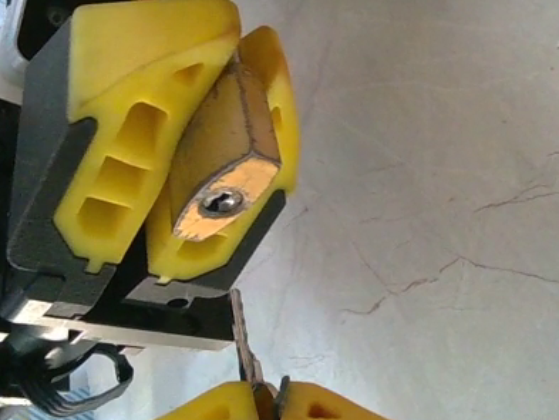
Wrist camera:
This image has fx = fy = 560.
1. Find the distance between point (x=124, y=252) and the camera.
13.2 centimeters.
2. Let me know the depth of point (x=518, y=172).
14.9 centimeters.
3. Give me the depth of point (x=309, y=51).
22.5 centimeters.
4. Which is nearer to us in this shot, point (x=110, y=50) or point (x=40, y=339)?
Point (x=110, y=50).
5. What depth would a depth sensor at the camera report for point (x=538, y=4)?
13.9 centimeters.
